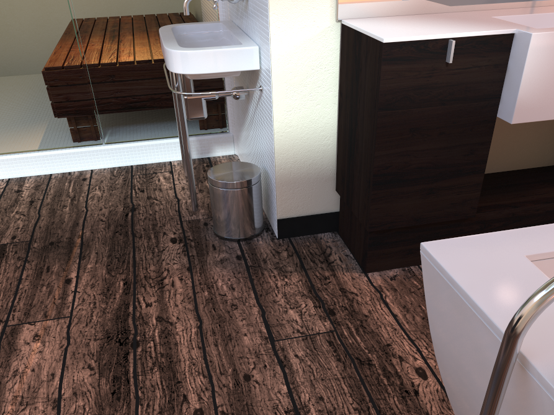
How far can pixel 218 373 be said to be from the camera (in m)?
1.62

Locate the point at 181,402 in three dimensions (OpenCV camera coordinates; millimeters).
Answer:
(-270, 551, 1526)

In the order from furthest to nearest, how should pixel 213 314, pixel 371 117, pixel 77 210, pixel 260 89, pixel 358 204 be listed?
1. pixel 77 210
2. pixel 260 89
3. pixel 358 204
4. pixel 213 314
5. pixel 371 117

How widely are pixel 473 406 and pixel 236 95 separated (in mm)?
1750

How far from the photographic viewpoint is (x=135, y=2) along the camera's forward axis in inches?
106

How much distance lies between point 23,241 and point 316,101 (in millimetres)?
1367

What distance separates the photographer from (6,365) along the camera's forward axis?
1.67 metres

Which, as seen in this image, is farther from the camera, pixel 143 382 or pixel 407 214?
pixel 407 214

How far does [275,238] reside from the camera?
231cm

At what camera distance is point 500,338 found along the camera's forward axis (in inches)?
29.7

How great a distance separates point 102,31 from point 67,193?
0.81 meters

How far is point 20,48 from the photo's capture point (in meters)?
2.68

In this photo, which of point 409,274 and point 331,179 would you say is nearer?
point 409,274

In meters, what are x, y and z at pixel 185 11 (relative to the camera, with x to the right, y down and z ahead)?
(-0.36, -0.78, 2.22)

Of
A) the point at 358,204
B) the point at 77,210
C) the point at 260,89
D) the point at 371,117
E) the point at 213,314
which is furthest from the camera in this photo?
the point at 77,210

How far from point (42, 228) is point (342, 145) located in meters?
1.37

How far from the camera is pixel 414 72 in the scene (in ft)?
5.41

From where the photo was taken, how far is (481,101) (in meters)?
1.75

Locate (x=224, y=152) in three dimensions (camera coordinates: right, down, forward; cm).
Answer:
(-30, -31, 315)

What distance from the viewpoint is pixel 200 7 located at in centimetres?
278

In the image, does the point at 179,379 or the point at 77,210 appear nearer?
the point at 179,379

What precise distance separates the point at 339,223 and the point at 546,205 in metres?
0.79

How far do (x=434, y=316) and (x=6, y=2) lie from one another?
247cm
